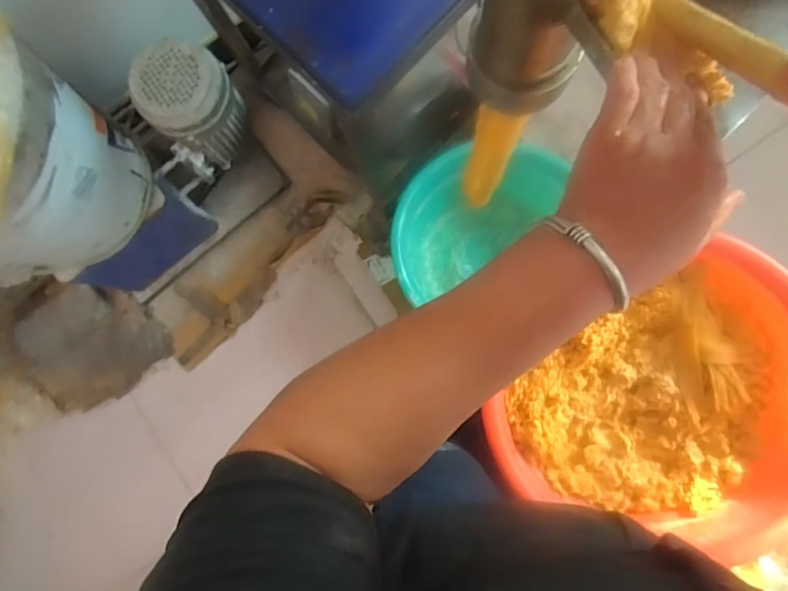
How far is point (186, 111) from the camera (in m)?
1.01
